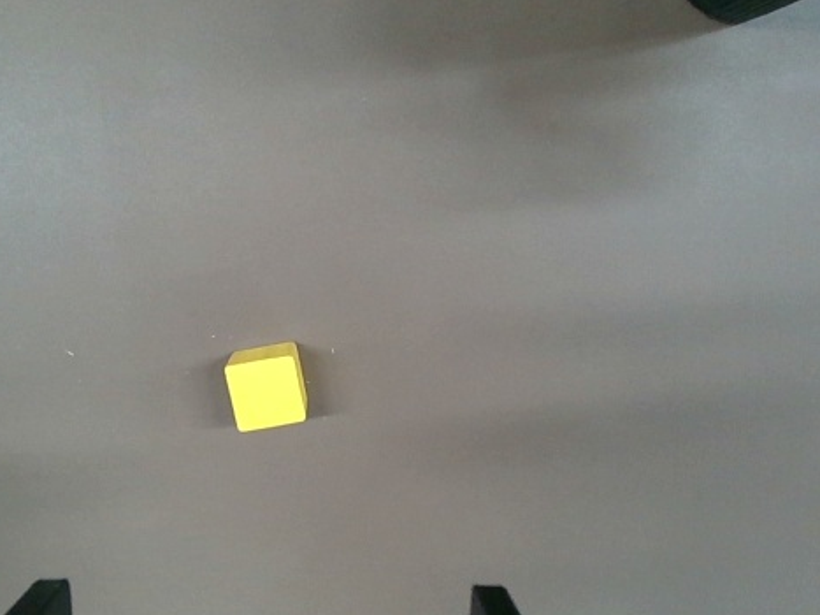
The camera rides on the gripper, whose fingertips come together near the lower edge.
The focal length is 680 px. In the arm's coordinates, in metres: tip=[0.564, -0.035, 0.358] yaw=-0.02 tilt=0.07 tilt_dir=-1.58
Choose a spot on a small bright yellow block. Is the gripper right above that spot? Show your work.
Small bright yellow block: pixel (266, 376)
Where the gripper would land: (302, 342)
Error right in the picture ≈ -0.025 m
Error up in the picture ≈ -0.015 m
Picture right, in the arm's axes = (cos(yaw), sin(yaw)) = (cos(-0.02), sin(-0.02)) = (1.000, -0.020)
Picture up, in the arm's axes = (-sin(yaw), cos(yaw)) = (0.020, 1.000)
Move = error right × picture right + error up × picture up = -0.025 × (1.000, -0.020) + (-0.015) × (0.020, 1.000) = (-0.025, -0.014) m
Target = tip + move = (0.564, -0.035) + (-0.025, -0.014) = (0.539, -0.049) m
Distance to move = √((-0.025)² + (-0.014)²) = 0.029 m
Lined up (within 0.02 m)? 0.029 ≥ 0.02, so no
